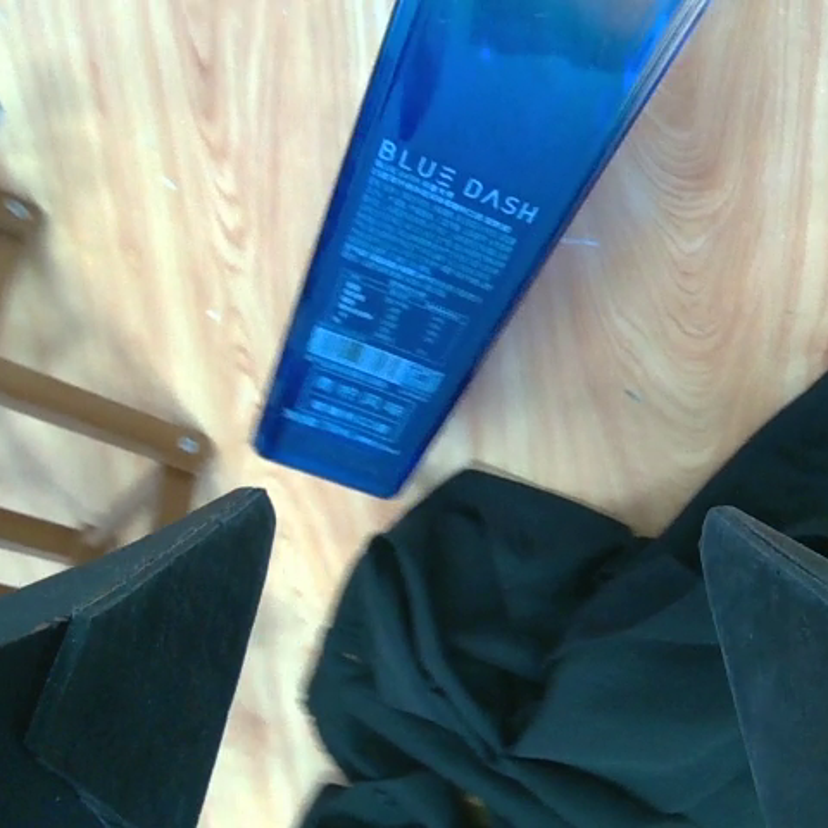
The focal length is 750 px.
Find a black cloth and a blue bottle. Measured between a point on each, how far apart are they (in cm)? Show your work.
Black cloth: at (523, 706), depth ≈ 29.4 cm
Blue bottle: at (514, 81), depth ≈ 16.3 cm
Difference in the image plane ≈ 18.7 cm
Depth difference = 29.4 − 16.3 = 13.1 cm
Total distance = √(difference in the image plane² + depth difference²) = √(18.7² + 13.1²) = 22.8 cm
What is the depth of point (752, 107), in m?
0.242
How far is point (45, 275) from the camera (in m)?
0.405
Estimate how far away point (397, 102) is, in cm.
16.8
